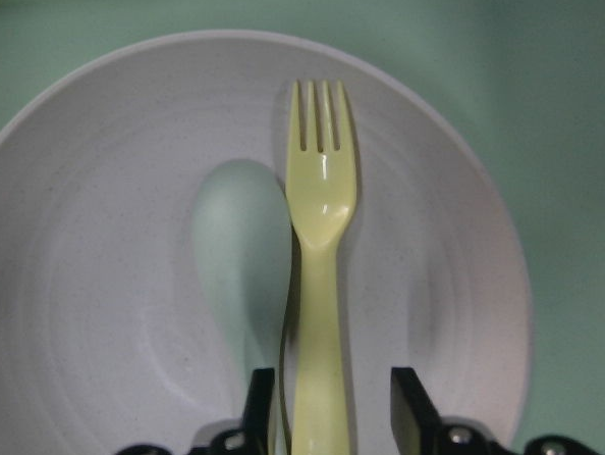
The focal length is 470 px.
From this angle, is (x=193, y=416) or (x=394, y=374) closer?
(x=394, y=374)

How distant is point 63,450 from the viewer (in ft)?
0.57

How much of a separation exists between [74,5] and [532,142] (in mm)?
177

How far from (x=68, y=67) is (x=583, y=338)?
0.22 meters

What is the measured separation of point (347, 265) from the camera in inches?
6.98

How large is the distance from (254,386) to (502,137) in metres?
0.13

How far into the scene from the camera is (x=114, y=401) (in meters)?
0.18

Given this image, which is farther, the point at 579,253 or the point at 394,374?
the point at 579,253

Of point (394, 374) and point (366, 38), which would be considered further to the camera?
point (366, 38)

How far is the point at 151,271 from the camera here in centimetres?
17.5

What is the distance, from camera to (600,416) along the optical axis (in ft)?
0.61

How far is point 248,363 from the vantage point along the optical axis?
0.17 m

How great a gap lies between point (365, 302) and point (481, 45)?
10.5cm

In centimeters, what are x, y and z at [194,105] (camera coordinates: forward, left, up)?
(16.6, 3.8, 4.3)

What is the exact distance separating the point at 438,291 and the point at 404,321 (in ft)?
0.06

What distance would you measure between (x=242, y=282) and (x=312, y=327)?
3.0cm

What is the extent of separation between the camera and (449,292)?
0.569 feet

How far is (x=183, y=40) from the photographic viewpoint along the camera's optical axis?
0.15 meters

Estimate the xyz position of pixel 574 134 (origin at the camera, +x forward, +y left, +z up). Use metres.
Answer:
(0.179, -0.103, 0.035)

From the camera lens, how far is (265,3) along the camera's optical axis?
17.4 centimetres

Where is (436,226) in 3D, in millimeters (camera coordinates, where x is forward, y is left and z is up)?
(170, -48, 0)
